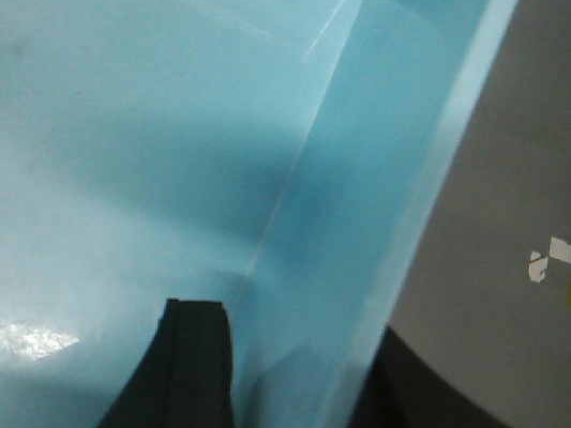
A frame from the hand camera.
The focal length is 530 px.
The spot at pixel (229, 414) is it farther from camera than the spot at pixel (51, 269)? Format: JSON -> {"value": false}
The spot at pixel (260, 384) is it farther from camera than the spot at pixel (155, 256)? Format: JSON -> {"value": false}
The spot at pixel (241, 197) is it farther from camera than the spot at pixel (248, 364)? Format: JSON -> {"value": true}
What distance separates the spot at pixel (43, 234) from the camera, in metres? Format: JSON -> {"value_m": 0.170}
